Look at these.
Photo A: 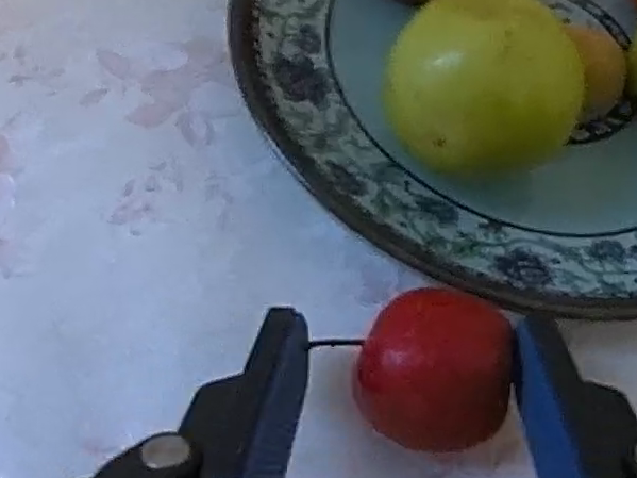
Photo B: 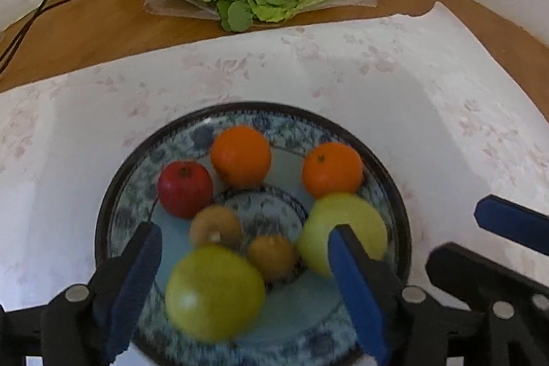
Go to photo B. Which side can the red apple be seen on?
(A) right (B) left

(B) left

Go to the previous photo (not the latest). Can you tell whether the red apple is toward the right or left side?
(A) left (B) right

(B) right

